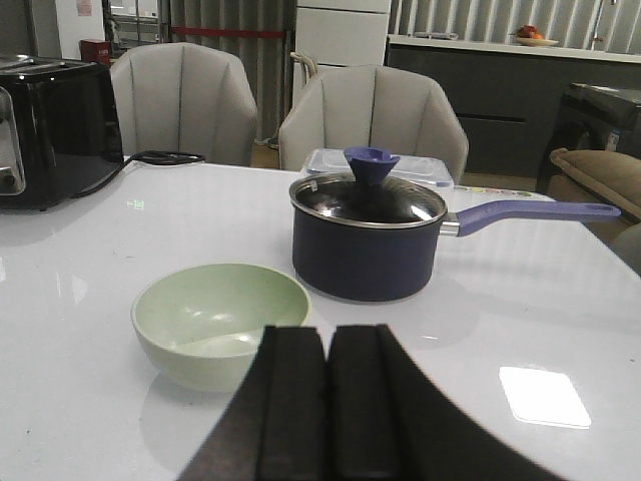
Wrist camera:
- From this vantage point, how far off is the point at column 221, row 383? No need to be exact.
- about 34 cm
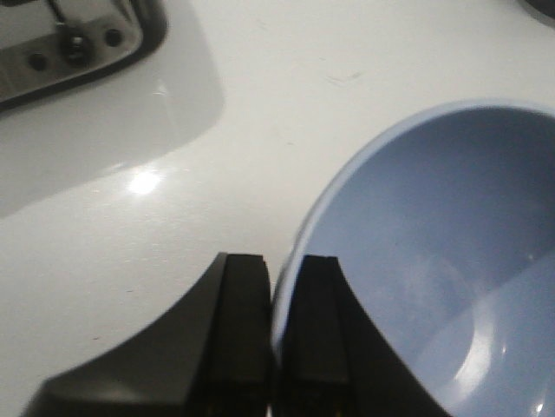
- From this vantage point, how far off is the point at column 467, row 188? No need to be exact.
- about 15 cm
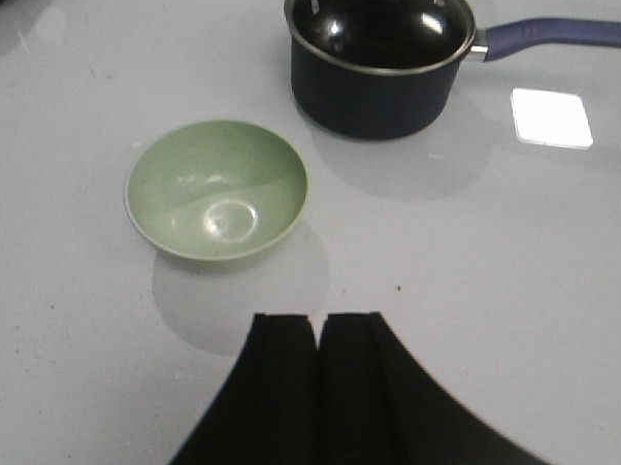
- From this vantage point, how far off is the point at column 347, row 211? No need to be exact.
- about 44 cm
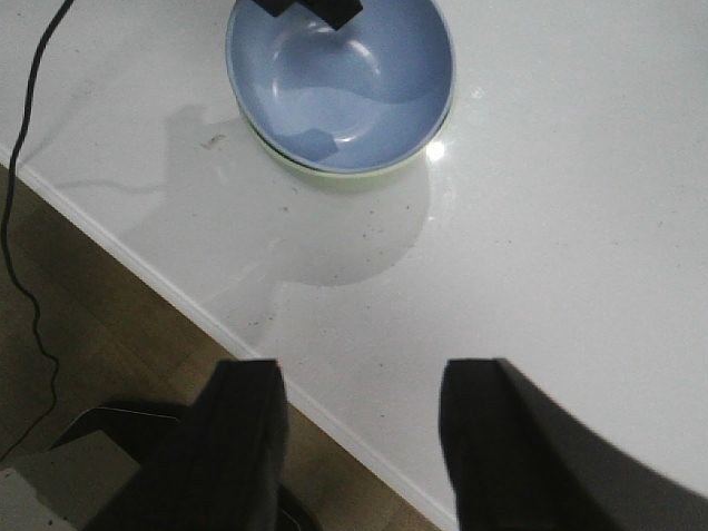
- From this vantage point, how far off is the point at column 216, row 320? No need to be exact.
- about 34 cm
